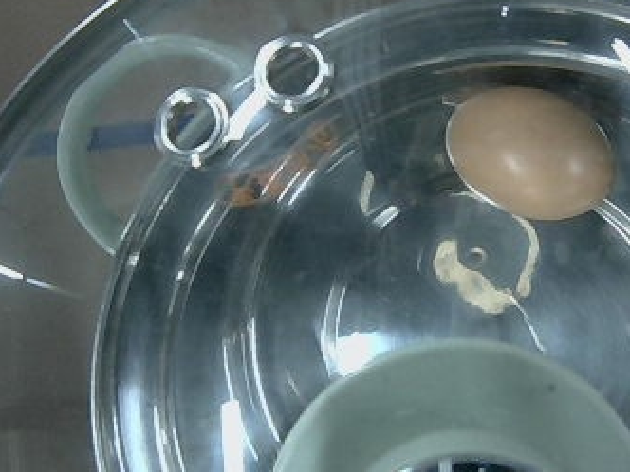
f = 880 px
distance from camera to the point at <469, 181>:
11.1 inches
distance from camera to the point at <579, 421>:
6.5 inches
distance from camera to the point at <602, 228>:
11.2 inches
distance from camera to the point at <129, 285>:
9.7 inches
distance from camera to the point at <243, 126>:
9.3 inches
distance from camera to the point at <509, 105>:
10.2 inches
